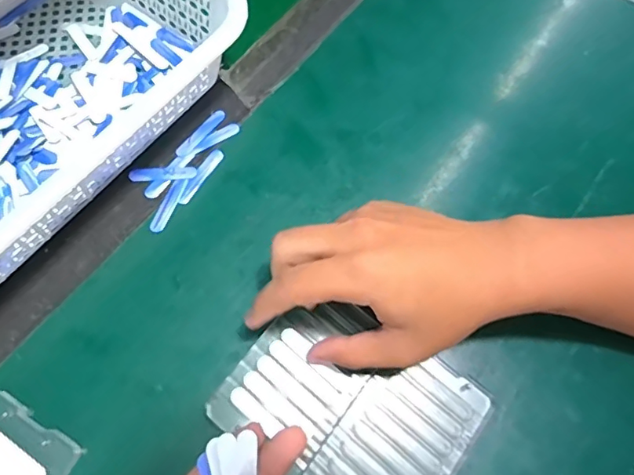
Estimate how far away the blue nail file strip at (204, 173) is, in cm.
39.1
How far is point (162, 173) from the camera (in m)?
0.388
